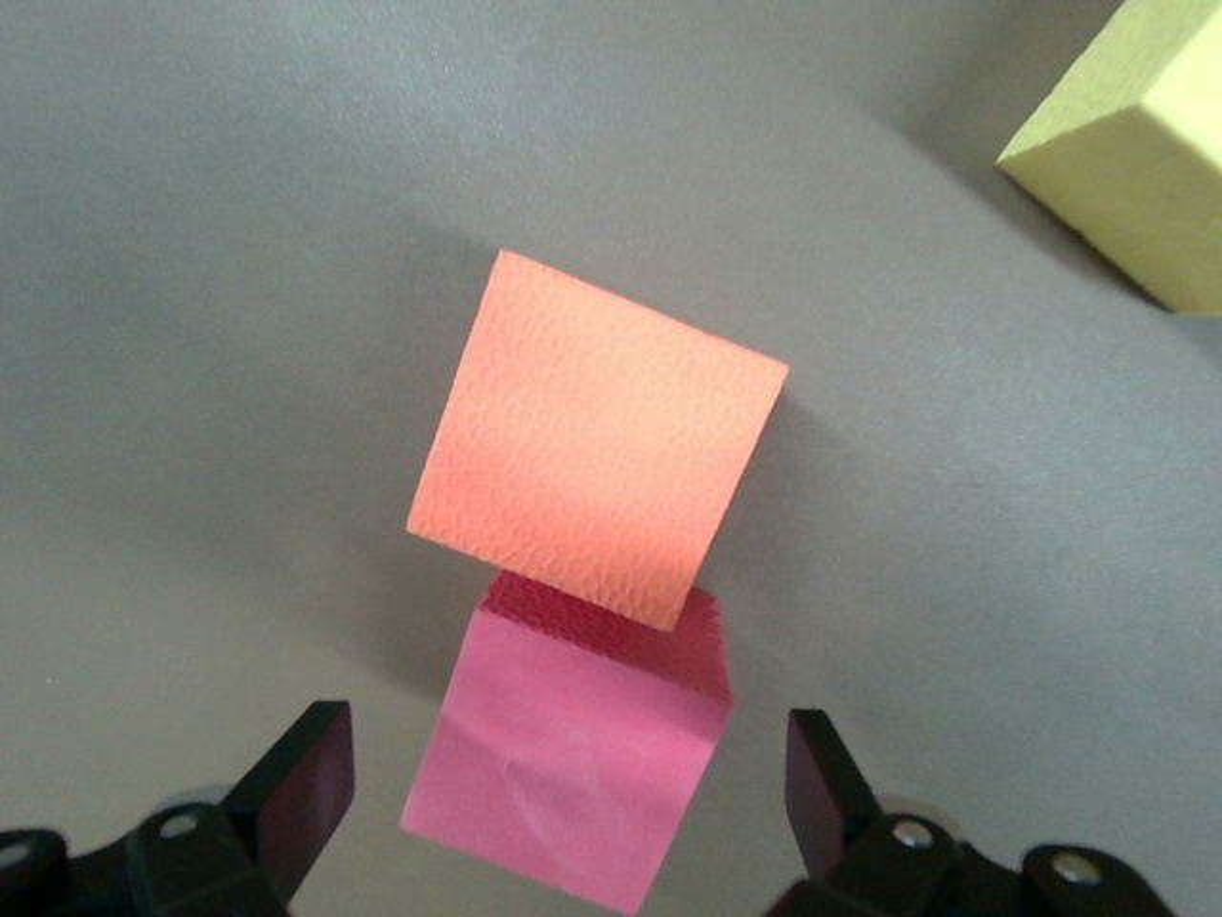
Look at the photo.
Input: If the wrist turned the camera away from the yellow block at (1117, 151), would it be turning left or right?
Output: left
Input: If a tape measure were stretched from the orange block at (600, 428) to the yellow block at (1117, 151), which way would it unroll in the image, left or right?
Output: right
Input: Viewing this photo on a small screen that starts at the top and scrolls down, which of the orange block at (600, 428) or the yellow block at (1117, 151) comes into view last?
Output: the orange block
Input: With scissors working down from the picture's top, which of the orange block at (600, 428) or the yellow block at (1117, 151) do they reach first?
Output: the yellow block
